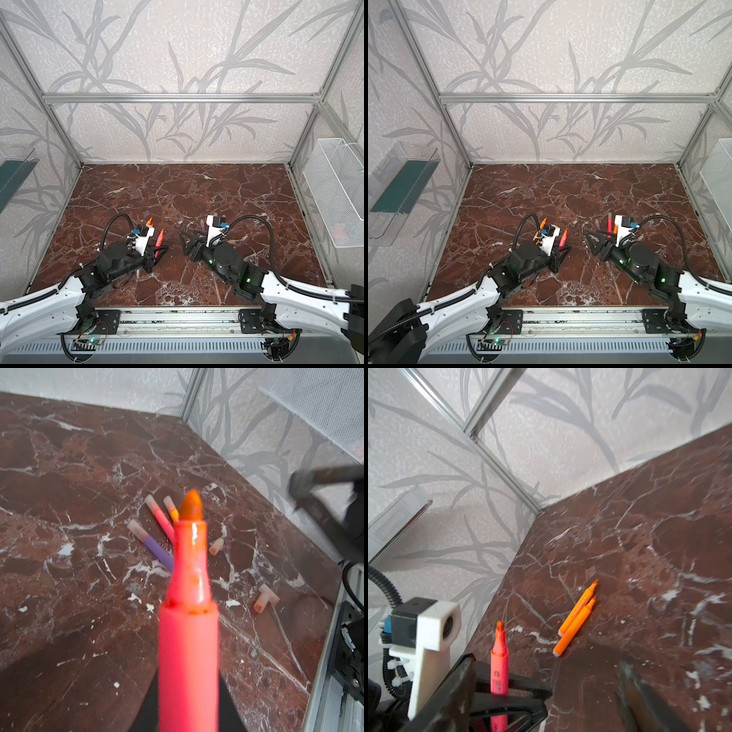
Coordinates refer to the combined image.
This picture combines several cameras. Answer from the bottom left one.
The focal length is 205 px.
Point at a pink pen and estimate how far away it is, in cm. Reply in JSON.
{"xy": [188, 636], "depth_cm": 4.4}
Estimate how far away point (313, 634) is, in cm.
35.3
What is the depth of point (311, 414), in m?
0.550
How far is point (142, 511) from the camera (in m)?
0.355
